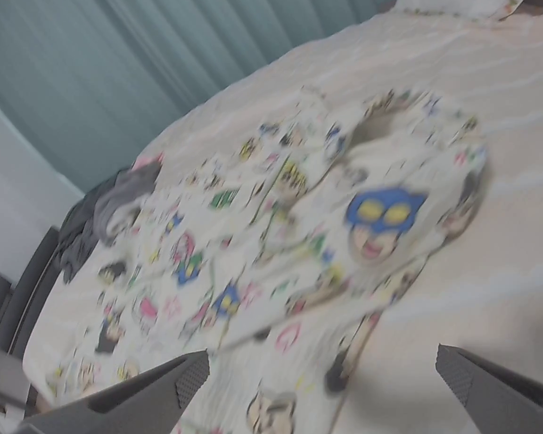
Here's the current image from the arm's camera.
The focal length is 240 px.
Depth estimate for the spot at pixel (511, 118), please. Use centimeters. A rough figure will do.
16 centimeters.

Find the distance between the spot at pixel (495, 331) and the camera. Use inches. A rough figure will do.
3 inches.

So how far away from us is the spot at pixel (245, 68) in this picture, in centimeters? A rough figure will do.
143 centimeters.

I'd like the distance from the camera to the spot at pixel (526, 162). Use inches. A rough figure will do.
5 inches.

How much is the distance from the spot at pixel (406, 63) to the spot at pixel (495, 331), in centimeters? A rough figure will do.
45 centimeters.

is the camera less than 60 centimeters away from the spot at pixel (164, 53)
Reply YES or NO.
NO.

